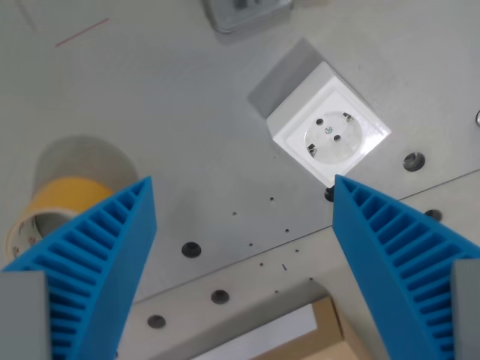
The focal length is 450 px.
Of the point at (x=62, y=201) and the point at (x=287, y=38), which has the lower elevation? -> point at (x=287, y=38)
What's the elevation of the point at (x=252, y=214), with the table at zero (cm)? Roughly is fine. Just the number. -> 0
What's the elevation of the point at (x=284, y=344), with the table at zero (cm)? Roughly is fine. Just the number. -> 4
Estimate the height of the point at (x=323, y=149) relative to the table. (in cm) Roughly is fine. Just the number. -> 4
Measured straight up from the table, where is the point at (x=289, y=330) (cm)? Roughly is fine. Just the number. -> 3
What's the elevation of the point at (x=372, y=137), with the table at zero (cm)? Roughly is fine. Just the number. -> 5
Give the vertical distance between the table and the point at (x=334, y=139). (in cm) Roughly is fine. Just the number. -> 3
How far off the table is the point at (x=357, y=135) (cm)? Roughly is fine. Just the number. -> 5
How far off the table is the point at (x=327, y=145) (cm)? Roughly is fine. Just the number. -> 4
